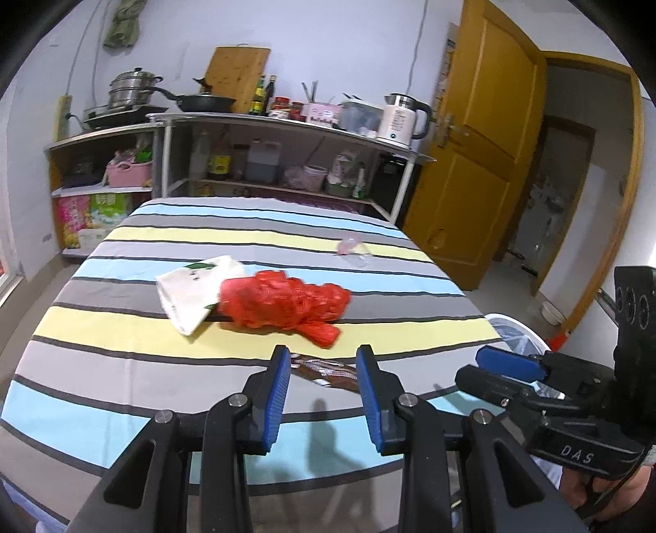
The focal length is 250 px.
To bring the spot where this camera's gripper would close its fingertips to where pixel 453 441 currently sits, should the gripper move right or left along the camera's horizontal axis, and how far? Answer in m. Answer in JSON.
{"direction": "right", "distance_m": 0.042}

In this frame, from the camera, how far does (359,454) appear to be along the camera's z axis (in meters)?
0.145

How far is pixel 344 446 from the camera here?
149 mm

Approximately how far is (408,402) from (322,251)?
328mm

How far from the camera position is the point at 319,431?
156 mm

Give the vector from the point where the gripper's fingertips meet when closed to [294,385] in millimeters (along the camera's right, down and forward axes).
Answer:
(-24, 43, 55)

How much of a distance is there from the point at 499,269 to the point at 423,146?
196.7cm

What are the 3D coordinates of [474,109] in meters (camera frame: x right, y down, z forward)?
(0.745, -0.887, 0.861)

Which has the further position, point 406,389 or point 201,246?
point 201,246

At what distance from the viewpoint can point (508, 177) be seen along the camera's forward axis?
1.126 metres

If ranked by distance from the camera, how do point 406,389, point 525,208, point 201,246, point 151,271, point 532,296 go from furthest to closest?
point 525,208
point 532,296
point 201,246
point 151,271
point 406,389

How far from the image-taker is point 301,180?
118.2 cm

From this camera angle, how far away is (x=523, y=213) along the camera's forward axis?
7.809 feet

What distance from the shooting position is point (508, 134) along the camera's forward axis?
3.138 feet

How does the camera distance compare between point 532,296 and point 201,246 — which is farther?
point 532,296

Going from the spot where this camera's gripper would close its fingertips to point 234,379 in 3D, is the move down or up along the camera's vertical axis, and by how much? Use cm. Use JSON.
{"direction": "down", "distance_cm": 3.6}

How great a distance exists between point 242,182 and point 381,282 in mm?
1045

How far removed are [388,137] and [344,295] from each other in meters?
0.904

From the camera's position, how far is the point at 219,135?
976 mm

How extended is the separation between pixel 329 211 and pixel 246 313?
41.5 centimetres

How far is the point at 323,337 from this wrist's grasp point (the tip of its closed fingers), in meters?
0.092

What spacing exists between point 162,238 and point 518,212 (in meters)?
3.363

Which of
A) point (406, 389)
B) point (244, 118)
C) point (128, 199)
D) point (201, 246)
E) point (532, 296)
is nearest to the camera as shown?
point (406, 389)

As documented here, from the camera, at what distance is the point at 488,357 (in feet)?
0.523

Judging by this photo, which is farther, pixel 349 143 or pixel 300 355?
pixel 349 143

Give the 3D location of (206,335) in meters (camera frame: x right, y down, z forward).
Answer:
(-0.105, 0.043, 0.203)

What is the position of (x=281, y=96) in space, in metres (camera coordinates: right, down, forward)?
(-0.229, -1.001, 1.031)
